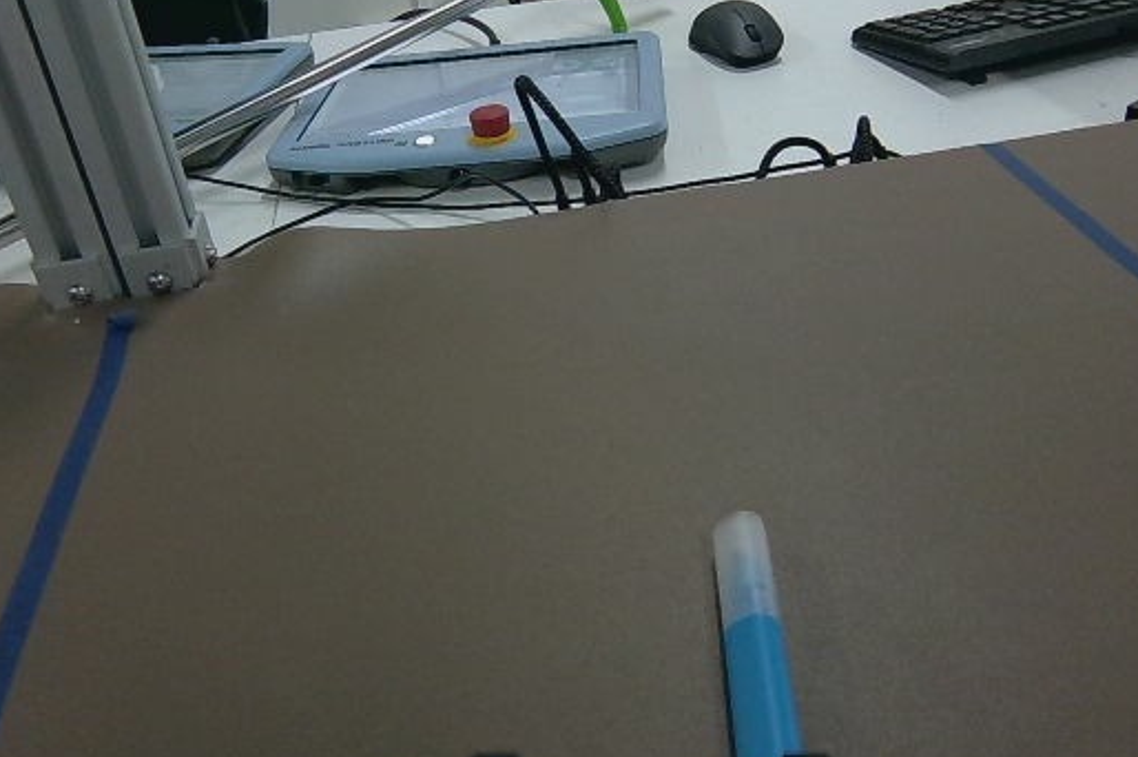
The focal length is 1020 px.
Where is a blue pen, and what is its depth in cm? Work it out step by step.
Pixel: (753, 645)
Edge pixels: (724, 651), (785, 644)
Apparent size = √((785 − 724)² + (651 − 644)²) = 61 px
Physical size ≈ 1.5 cm
Distance = focal length × physical size / apparent size = 1020 × 1.5 / 61 = 25.1 cm
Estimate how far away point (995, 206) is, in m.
0.446
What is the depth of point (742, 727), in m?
0.235
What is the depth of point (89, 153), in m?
0.404
